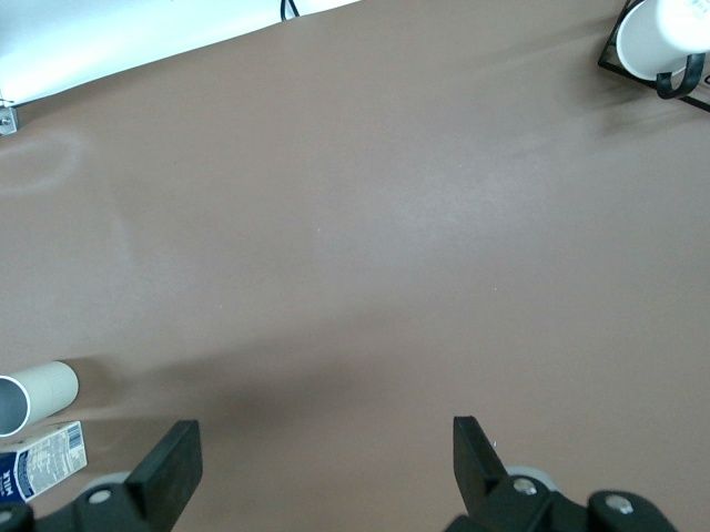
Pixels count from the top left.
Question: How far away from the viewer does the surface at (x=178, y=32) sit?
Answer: 62.2 cm

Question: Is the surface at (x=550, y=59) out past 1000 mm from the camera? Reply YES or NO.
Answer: NO

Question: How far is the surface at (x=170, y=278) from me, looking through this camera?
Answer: 64.8 cm

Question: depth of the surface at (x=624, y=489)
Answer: 59.9 cm

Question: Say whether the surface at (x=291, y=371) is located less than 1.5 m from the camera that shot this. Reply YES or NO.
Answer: YES

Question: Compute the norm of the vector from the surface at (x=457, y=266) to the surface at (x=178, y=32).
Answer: 53.0 cm

